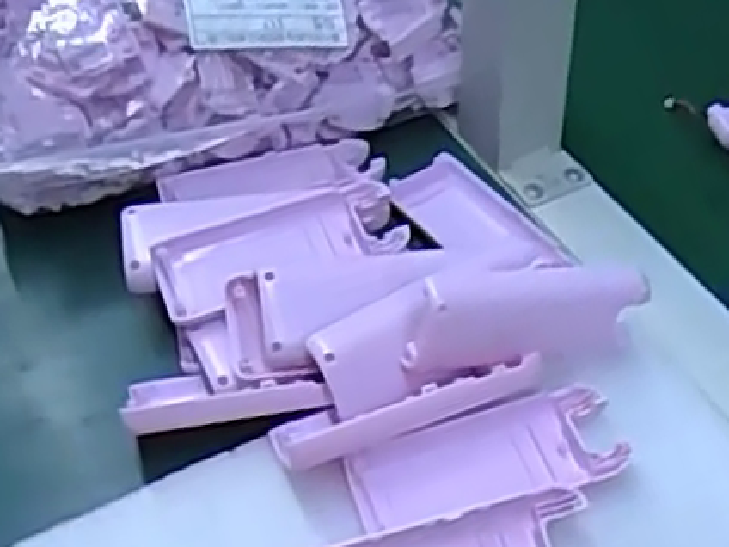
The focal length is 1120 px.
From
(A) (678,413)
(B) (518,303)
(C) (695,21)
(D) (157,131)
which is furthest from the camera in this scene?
(C) (695,21)

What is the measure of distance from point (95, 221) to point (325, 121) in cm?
12.2

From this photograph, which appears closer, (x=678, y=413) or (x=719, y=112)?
(x=678, y=413)

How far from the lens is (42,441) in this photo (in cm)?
47.0

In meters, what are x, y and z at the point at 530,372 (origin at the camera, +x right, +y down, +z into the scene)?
(0.065, 0.038, 0.436)

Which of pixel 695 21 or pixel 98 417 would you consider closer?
pixel 98 417

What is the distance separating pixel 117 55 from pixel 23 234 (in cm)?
9.8

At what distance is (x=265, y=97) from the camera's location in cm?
54.3

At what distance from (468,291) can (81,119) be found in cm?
20.0

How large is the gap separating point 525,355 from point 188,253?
0.15 metres

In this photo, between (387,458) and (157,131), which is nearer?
(387,458)

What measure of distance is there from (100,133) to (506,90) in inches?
7.79

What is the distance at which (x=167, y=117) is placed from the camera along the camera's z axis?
524 millimetres

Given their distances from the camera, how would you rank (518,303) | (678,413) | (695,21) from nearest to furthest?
1. (518,303)
2. (678,413)
3. (695,21)

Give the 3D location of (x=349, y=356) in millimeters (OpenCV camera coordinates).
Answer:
(-5, 32, 437)

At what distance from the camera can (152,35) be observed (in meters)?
0.52

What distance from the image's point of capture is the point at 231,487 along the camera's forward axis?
0.45 metres

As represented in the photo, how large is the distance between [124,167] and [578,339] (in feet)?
0.72

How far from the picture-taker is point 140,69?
1.689 feet

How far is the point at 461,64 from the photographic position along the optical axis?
1.889 ft

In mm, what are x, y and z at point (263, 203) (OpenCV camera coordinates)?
(-44, -31, 499)

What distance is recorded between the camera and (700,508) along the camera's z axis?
482mm

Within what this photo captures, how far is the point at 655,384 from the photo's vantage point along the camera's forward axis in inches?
18.61
